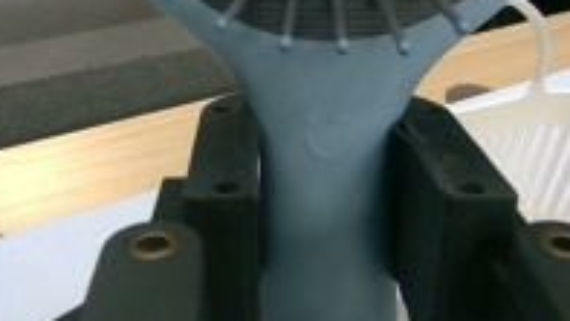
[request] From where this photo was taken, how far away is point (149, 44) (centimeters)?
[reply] The camera is 182.0 centimeters from point (149, 44).
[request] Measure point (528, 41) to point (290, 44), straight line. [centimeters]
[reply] Looks like 54.8 centimeters.
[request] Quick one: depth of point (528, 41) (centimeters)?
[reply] About 57.0 centimeters.
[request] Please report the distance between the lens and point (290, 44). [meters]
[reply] Around 0.078 meters.
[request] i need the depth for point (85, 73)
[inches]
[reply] Somewhere near 66.1 inches.
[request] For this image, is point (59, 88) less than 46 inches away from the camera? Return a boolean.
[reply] false
